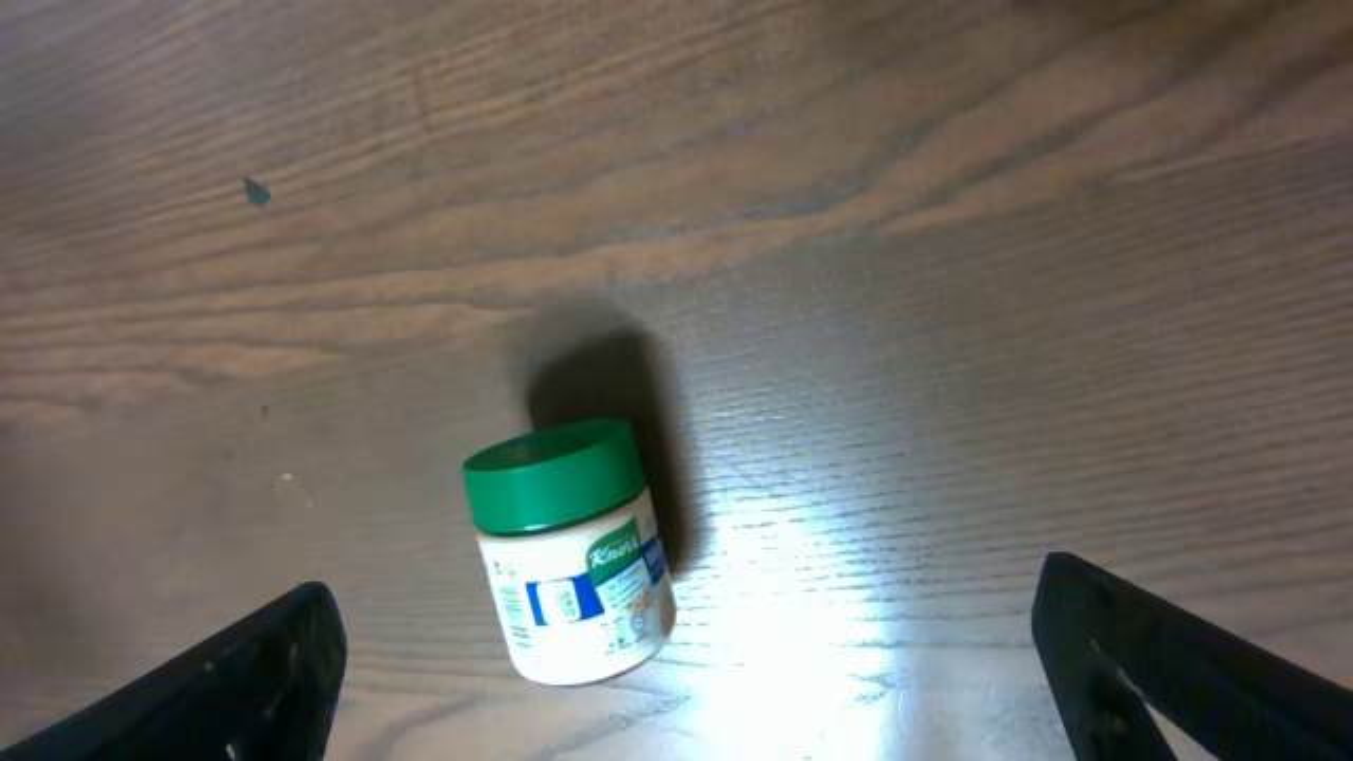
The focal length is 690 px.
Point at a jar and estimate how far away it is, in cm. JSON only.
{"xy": [557, 487], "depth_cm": 23.1}
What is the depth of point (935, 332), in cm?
24.5
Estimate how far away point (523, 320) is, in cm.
28.9
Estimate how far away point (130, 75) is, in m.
0.321
